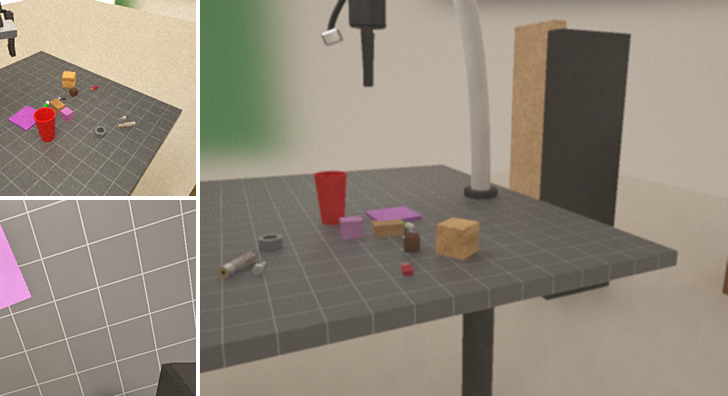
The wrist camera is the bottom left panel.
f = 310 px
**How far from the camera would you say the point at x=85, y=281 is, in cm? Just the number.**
38.9

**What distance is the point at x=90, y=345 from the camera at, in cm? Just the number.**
42.4

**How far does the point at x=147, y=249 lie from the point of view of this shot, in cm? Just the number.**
39.5

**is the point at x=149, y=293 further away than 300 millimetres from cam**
yes

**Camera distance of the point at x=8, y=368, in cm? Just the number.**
40.5

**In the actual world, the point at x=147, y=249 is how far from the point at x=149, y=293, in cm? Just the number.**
5.8

